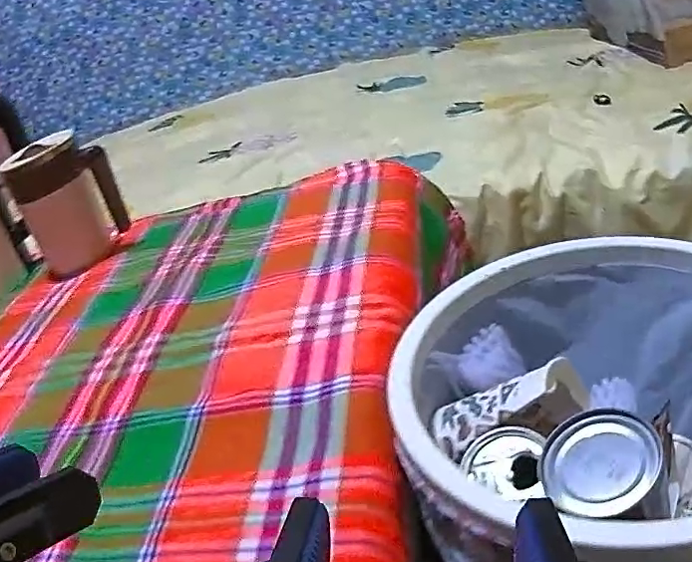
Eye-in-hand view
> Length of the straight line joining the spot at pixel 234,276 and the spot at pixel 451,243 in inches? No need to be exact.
It comes to 9 inches.
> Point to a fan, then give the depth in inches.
I don't see a fan.
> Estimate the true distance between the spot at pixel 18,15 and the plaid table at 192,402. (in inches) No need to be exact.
Around 65 inches, point to point.
